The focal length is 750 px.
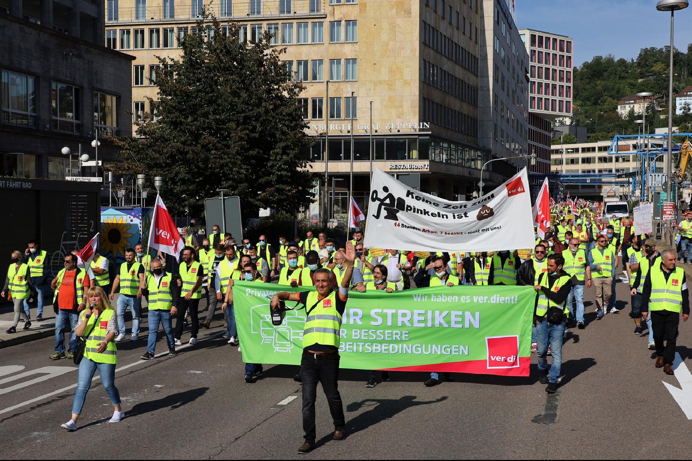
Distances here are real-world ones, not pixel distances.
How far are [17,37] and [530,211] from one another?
2672cm

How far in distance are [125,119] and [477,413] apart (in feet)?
111

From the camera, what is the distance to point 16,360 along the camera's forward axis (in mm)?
12695

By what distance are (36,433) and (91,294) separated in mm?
1602

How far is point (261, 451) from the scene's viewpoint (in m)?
7.29

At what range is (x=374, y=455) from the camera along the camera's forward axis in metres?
7.15

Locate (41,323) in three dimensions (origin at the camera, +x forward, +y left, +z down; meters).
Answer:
(16.39, 6.62, 2.02)

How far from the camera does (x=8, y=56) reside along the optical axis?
30562 mm

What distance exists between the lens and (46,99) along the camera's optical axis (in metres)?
33.0

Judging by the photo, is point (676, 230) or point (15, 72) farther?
point (676, 230)

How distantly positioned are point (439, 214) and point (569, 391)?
11.0 feet

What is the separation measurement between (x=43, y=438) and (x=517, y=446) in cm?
486

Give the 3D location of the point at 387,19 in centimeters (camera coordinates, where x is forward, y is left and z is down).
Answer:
(6212, -341, -1743)

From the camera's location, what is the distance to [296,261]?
16.8 m

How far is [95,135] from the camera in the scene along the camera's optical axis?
114 feet

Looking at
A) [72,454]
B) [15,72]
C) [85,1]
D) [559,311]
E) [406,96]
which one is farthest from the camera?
[406,96]

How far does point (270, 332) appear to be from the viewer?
10695mm

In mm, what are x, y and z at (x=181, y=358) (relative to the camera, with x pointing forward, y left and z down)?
(12453, 2729, 2127)

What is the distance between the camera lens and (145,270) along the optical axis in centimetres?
1445

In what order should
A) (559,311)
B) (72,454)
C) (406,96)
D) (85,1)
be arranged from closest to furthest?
(72,454) → (559,311) → (85,1) → (406,96)

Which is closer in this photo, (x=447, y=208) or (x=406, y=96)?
(x=447, y=208)

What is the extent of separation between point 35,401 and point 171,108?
25.1 metres

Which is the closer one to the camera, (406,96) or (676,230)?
(676,230)
